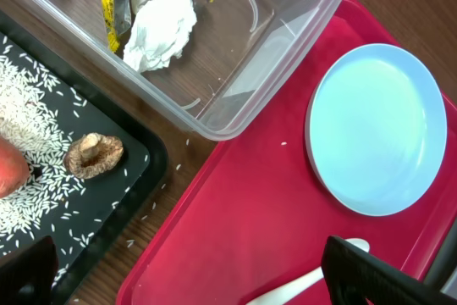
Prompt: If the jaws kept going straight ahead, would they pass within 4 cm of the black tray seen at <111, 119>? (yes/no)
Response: no

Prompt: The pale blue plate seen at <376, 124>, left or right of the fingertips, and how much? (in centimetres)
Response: right 21.3 cm

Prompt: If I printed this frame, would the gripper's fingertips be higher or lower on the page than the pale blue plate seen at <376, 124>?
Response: lower

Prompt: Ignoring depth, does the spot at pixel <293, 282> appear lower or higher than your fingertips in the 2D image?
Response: lower

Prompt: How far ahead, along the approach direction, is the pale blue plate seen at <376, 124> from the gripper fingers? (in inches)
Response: 9.0 in

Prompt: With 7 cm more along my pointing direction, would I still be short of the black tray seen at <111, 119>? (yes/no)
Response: yes

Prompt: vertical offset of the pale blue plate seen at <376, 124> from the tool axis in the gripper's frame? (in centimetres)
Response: down 3.6 cm

